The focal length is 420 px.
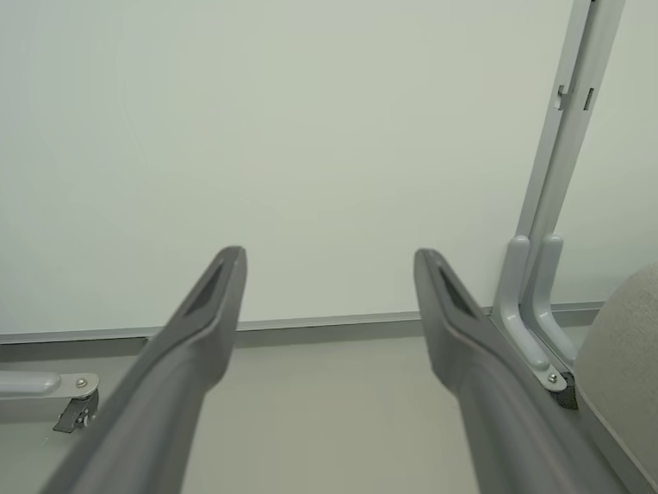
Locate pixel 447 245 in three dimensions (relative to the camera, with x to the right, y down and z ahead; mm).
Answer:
(219, -2, 783)

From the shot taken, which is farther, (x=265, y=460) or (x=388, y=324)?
(x=388, y=324)

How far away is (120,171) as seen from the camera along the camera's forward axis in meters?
0.643

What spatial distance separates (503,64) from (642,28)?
0.233 meters

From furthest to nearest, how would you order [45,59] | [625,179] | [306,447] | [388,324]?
[388,324], [625,179], [306,447], [45,59]

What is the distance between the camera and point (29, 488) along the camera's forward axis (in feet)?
1.851

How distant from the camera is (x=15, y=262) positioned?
67.8cm

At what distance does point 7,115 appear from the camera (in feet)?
1.911

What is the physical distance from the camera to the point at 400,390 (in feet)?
2.575

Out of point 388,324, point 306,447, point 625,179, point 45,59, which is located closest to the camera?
point 45,59

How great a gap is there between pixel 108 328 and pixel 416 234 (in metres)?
0.594

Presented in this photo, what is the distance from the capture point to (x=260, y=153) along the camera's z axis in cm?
66.6

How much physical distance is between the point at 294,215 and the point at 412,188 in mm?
206

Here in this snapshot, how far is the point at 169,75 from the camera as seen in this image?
1.958ft

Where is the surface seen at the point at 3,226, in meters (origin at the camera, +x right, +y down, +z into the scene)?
(-0.521, -0.034, 0.648)

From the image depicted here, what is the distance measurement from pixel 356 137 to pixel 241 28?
0.227m

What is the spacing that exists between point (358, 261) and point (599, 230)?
482 millimetres

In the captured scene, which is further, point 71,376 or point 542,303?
point 542,303

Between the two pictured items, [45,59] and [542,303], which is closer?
[45,59]

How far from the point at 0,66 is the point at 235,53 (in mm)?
319

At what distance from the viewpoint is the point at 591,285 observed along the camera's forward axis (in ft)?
2.912

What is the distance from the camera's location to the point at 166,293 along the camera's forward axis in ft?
2.447

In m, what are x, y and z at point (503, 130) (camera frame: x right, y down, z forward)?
(0.290, -0.193, 0.713)
